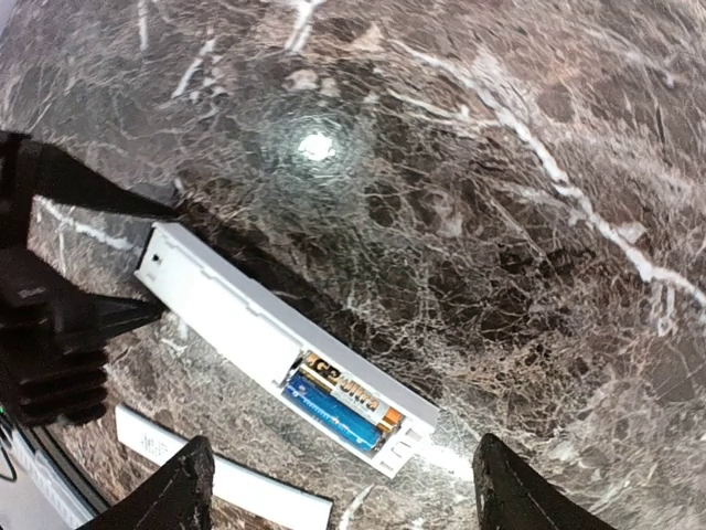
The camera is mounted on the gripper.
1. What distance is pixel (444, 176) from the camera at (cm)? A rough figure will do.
14
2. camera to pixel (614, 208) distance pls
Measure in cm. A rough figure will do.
12
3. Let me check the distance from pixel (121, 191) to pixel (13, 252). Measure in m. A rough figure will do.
0.05
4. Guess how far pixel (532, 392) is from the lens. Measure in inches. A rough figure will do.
5
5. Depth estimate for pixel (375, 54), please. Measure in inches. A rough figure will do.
6
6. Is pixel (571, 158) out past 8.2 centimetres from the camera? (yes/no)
Yes
